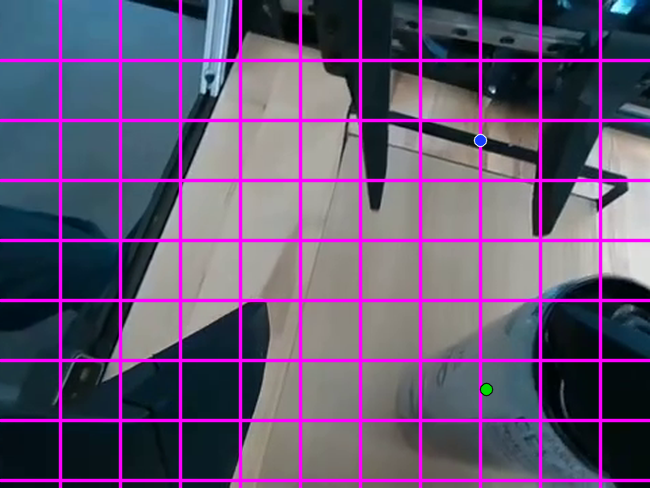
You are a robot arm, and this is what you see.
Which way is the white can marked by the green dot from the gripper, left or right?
Right

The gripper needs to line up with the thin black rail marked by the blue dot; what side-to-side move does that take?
5.7 cm right

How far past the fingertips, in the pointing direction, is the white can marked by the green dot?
1.7 cm

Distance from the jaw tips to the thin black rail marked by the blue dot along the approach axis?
20.7 cm

